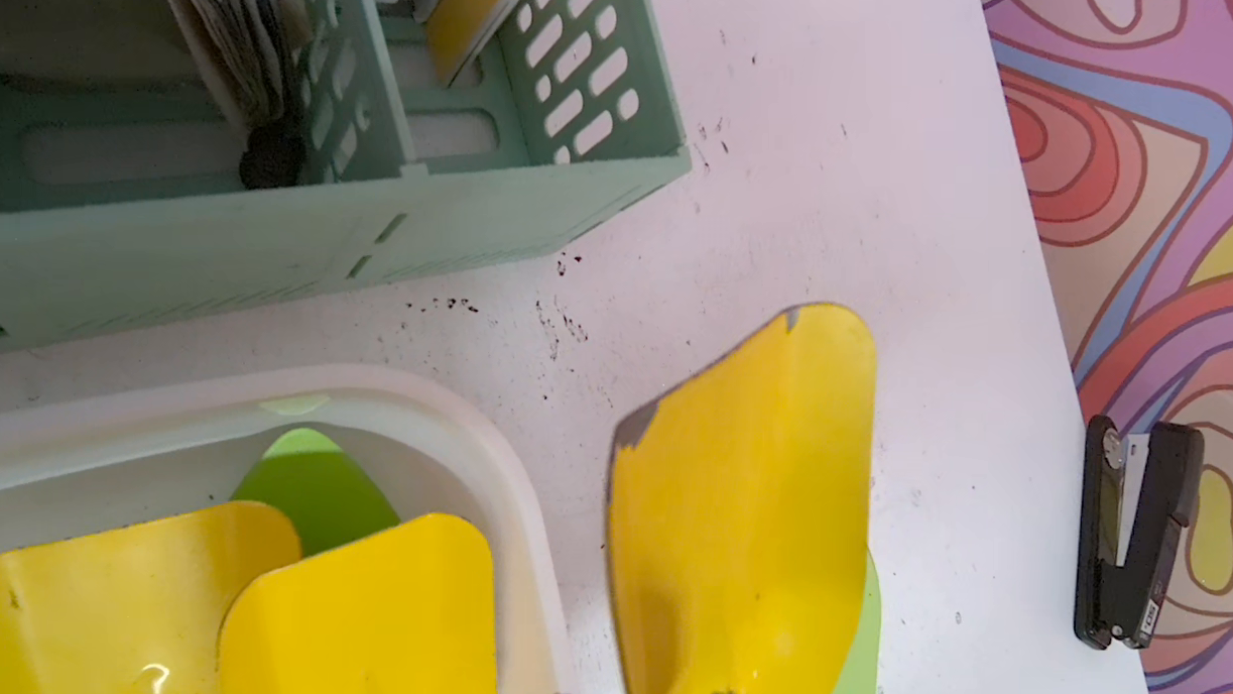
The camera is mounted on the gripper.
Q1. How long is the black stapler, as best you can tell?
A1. 13.6 cm

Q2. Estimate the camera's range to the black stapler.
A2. 47.7 cm

